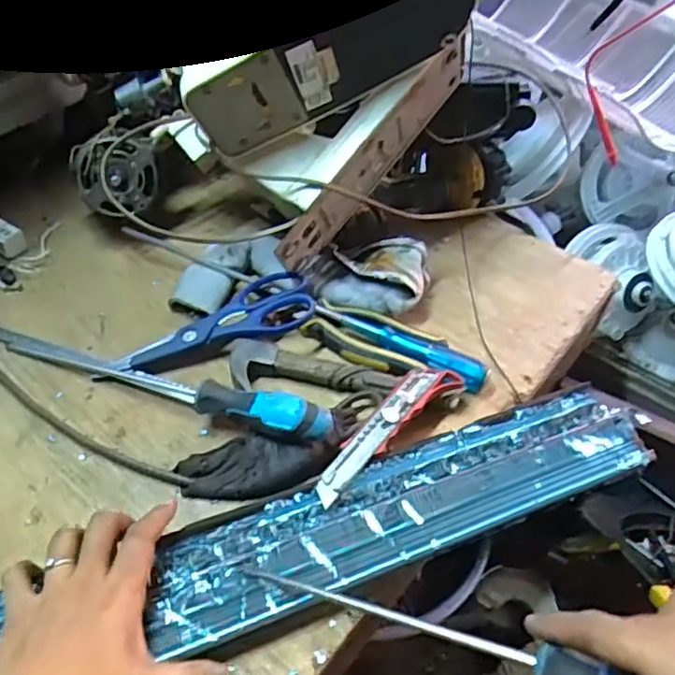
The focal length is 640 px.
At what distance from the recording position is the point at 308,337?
1.972 ft

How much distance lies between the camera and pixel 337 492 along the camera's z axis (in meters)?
0.47

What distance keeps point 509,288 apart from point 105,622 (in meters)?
0.49

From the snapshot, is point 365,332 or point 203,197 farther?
point 203,197

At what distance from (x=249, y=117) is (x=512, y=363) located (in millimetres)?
334

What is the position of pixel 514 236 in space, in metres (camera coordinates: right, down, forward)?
(0.203, -0.116, 0.730)

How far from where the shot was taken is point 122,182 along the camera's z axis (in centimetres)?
64.3

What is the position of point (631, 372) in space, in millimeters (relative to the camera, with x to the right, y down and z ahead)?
(360, 43, 780)

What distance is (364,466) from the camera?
481mm

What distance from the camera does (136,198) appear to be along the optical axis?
650 millimetres

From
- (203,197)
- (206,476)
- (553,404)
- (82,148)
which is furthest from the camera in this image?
(203,197)

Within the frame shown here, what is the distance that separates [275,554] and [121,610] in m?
0.10

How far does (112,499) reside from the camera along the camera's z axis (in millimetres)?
481

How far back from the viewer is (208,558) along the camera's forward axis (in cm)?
42.9

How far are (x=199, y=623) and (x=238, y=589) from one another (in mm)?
31

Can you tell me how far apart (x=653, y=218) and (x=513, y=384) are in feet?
1.28

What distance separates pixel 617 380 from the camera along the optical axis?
2.573 ft

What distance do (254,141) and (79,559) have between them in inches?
15.20

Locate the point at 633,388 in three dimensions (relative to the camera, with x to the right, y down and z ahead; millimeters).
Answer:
(366, 63, 787)

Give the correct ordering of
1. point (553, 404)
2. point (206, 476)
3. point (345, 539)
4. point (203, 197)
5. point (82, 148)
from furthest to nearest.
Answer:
point (203, 197) → point (82, 148) → point (553, 404) → point (206, 476) → point (345, 539)

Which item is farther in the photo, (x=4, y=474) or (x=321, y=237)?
(x=321, y=237)

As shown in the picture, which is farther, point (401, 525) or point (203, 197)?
point (203, 197)

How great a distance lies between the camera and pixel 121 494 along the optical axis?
48.4cm
